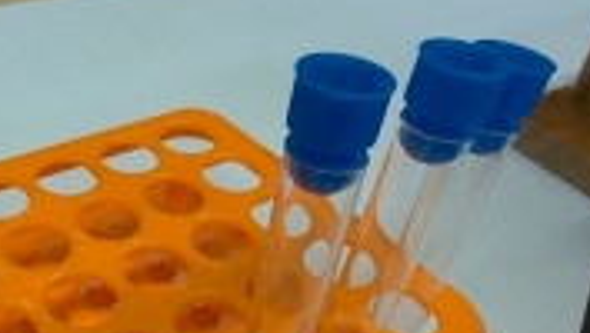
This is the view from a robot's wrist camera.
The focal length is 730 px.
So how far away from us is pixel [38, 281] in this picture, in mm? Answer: 169 mm.
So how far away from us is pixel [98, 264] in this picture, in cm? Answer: 17.8 cm.
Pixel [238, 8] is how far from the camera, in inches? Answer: 17.7 in.
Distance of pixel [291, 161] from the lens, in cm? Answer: 13.0 cm.
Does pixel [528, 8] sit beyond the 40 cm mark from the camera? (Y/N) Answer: Y.
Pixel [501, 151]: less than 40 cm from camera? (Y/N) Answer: Y.
